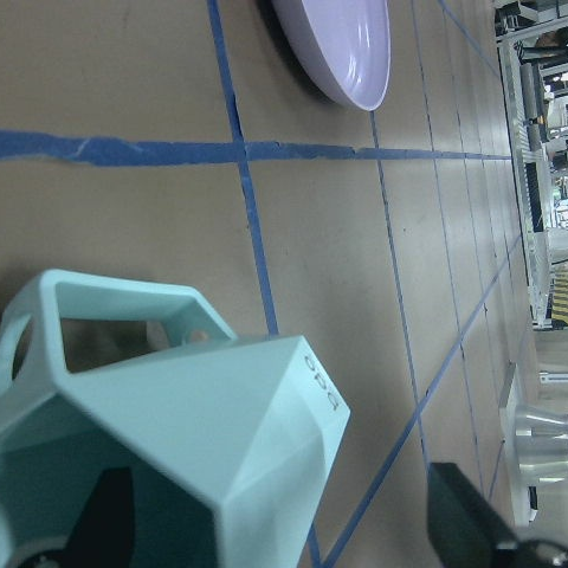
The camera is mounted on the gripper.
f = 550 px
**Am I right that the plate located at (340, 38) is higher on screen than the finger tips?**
Yes.

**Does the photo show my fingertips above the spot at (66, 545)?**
Yes.

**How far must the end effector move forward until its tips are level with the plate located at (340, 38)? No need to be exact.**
About 0.27 m.

